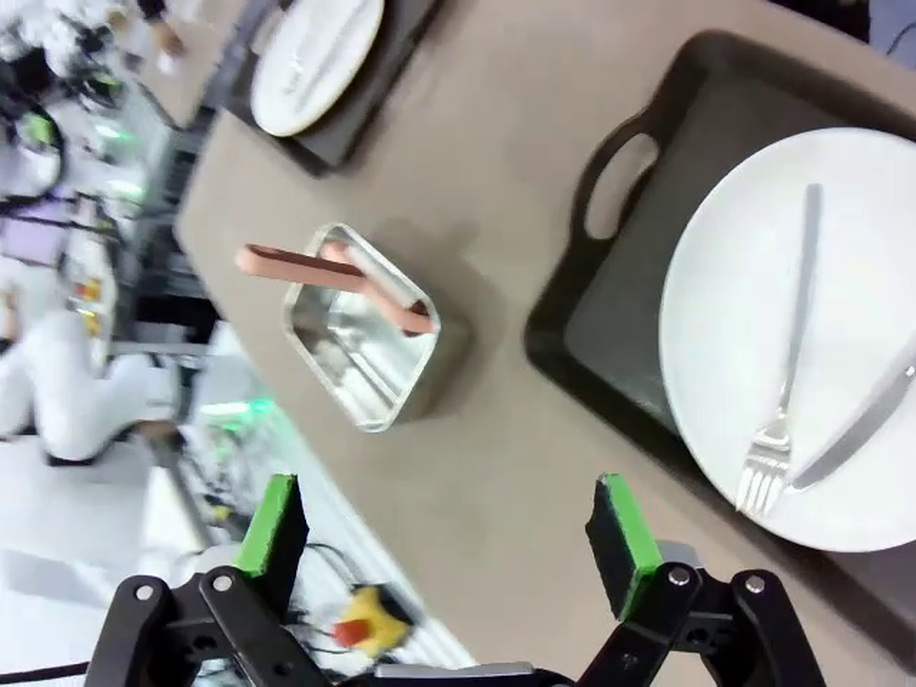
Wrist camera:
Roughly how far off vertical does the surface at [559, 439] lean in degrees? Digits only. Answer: 90
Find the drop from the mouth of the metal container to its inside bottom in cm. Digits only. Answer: 5.5
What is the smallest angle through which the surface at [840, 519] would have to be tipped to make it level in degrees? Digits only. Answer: 18
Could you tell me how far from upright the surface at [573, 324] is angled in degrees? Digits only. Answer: 89
